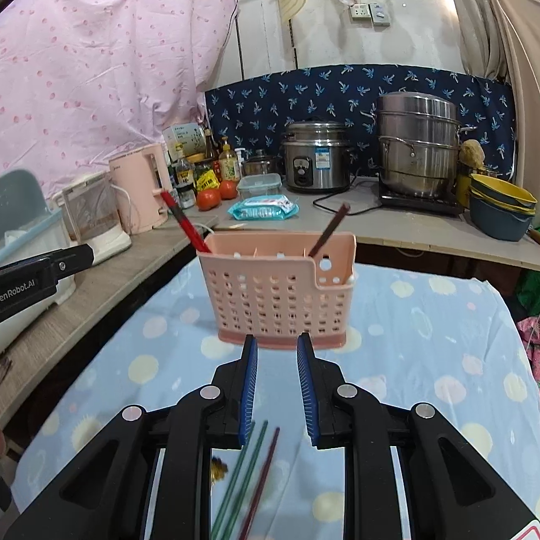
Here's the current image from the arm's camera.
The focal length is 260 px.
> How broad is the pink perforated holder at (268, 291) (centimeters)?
17.7 cm
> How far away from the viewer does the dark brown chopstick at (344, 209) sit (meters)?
0.220 m
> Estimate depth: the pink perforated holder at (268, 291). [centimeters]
29.8 cm
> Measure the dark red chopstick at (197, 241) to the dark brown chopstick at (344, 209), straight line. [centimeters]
16.8 cm
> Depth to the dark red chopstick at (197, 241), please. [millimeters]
287 mm
